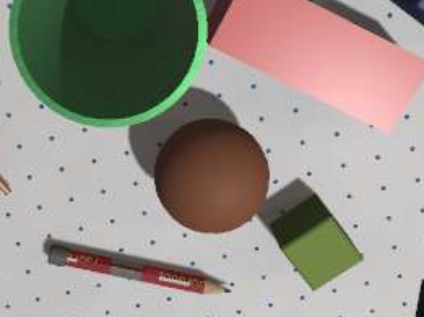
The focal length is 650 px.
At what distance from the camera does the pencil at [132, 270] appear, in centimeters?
36.5 centimeters
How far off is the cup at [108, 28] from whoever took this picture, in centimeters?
32.2 centimeters
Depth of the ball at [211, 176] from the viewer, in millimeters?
301 millimeters
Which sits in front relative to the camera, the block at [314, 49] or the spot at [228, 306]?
the block at [314, 49]
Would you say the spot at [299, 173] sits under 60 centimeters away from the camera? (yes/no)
yes
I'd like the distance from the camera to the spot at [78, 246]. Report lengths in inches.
14.5 inches
